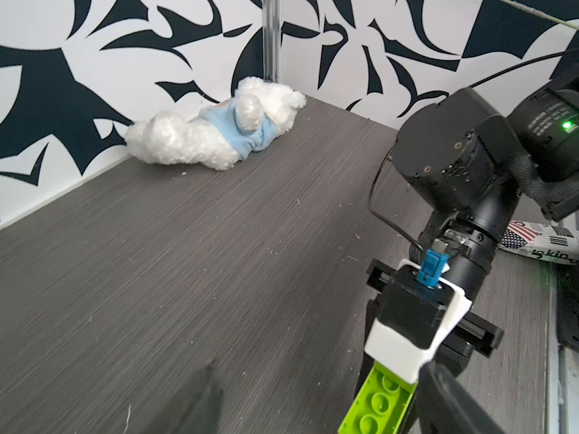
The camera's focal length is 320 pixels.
Camera frame vertical offset sign from the gripper axis for the small green brick near (372, 421) ... Down.
the small green brick near (372, 421) distance to camera ... 21.2 cm.
the small green brick near (372, 421) L/R of the gripper ... Right.
